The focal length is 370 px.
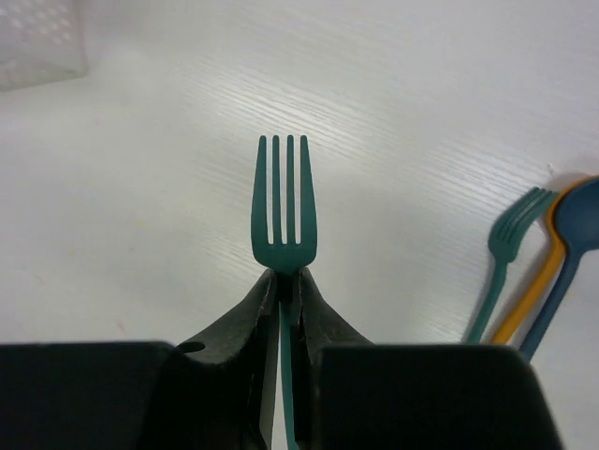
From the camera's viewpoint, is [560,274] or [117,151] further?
[117,151]

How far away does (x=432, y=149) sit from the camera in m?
0.226

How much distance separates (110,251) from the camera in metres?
0.285

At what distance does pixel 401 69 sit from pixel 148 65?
0.565 feet

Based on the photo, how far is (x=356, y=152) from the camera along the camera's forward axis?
23.6 cm

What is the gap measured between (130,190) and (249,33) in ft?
0.460

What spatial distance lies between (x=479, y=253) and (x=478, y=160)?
57mm

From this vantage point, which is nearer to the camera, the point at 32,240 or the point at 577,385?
the point at 577,385

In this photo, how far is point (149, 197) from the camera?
10.67 inches

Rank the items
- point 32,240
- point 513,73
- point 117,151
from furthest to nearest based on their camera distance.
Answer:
point 32,240
point 117,151
point 513,73

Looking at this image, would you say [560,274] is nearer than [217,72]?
Yes

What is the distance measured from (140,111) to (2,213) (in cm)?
15.5

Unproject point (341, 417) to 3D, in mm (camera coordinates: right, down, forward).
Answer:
(3, 16, 30)

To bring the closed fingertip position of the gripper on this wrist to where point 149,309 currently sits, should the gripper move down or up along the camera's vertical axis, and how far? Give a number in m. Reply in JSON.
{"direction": "down", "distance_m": 0.044}

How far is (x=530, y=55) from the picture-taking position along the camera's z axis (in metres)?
0.208

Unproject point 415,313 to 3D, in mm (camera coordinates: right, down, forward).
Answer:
(75, 56, 242)

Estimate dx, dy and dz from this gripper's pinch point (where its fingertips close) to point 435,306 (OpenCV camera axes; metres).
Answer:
(0.092, 0.031, 0.089)

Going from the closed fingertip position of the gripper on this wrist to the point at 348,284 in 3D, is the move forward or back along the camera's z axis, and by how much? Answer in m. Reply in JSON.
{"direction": "forward", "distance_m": 0.099}

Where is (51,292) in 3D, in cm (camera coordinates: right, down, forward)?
(-20.6, 5.3, 30.2)

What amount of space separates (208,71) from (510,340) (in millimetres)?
262

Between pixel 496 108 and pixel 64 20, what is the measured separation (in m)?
0.284

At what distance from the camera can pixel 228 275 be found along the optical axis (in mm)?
266

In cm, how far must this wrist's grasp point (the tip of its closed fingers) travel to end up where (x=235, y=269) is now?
12.3

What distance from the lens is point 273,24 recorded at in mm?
236

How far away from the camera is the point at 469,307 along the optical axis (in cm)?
23.4

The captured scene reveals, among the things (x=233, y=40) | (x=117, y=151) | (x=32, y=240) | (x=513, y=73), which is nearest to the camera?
(x=513, y=73)

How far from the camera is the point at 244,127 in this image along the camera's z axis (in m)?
0.249
